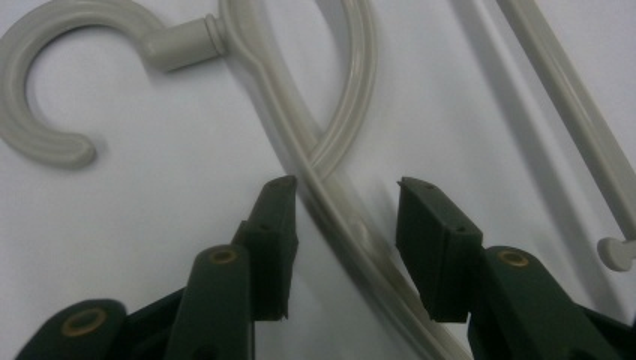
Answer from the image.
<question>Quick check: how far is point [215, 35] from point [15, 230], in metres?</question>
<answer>I'd say 0.090 m.</answer>
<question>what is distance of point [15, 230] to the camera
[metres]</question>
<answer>Maybe 0.103 m.</answer>
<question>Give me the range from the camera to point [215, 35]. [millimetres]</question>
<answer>I'd estimate 112 mm.</answer>
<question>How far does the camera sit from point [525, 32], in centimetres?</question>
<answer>Somewhere near 13.3 cm.</answer>
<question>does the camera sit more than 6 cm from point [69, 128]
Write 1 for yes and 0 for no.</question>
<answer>1</answer>
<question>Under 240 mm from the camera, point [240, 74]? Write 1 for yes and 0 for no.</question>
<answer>1</answer>
